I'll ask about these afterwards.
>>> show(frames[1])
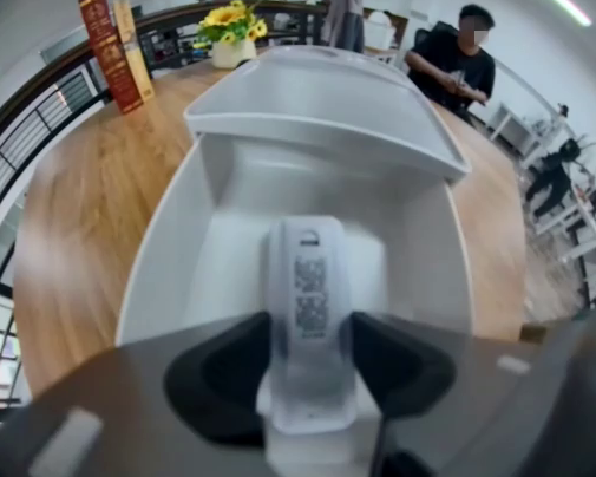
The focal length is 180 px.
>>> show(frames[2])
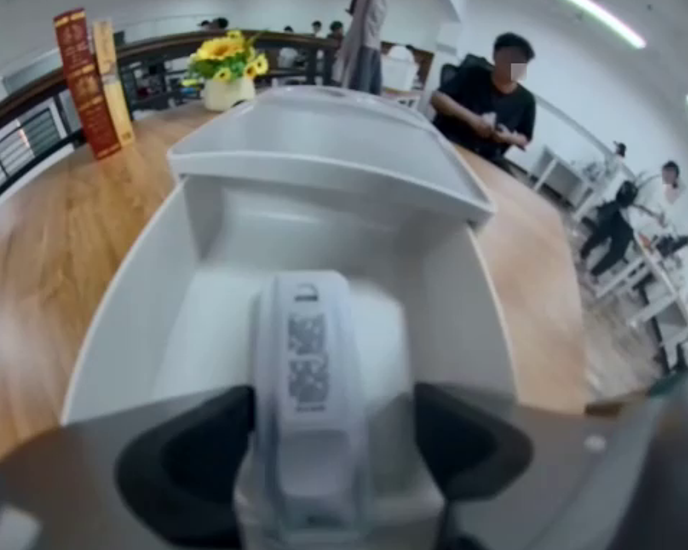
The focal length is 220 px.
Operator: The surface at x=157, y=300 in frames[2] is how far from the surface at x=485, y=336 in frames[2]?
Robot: My estimate is 15.9 cm.
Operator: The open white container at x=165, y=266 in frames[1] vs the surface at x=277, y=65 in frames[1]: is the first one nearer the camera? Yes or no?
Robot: yes
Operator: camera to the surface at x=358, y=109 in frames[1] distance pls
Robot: Around 10.9 cm.
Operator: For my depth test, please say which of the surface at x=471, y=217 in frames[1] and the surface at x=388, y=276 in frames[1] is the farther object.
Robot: The surface at x=471, y=217 in frames[1] is more distant.
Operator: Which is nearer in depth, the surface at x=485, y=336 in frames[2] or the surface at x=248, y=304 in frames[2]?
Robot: Looks like the surface at x=485, y=336 in frames[2].
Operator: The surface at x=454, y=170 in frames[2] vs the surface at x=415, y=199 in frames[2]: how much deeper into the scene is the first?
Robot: By about 4.2 cm.
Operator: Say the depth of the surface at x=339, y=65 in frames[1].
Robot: Somewhere near 14.7 cm.
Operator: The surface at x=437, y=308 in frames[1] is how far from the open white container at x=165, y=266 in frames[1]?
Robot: Looks like 16.3 cm.
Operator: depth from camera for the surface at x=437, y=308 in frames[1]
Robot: It's 9.1 cm away.
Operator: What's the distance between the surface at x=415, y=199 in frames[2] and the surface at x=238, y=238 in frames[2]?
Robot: Approximately 12.2 cm.
